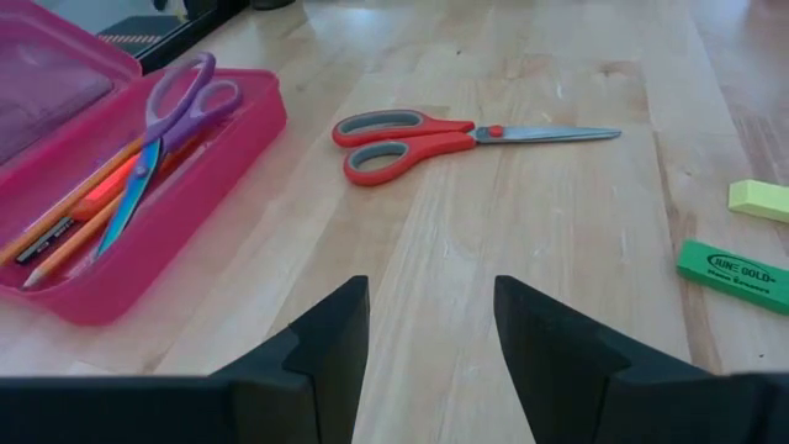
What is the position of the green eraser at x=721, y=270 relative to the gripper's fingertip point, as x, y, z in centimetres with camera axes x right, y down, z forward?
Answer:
(13.7, 0.2, 7.0)
